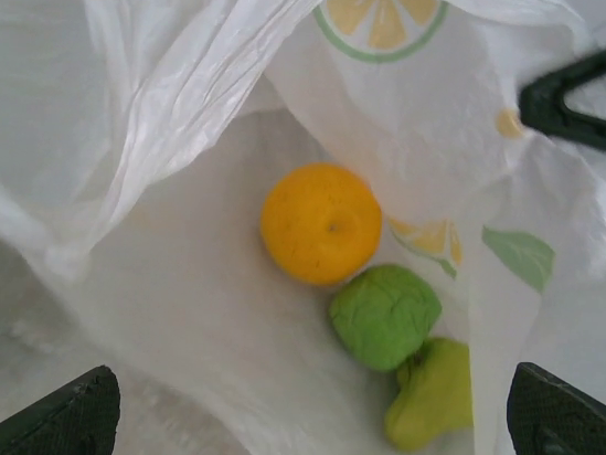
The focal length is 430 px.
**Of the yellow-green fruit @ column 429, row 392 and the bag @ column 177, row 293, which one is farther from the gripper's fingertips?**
yellow-green fruit

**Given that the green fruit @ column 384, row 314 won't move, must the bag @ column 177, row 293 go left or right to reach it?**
right

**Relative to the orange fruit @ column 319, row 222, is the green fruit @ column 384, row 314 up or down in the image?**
down

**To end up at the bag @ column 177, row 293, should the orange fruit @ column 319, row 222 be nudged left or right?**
left

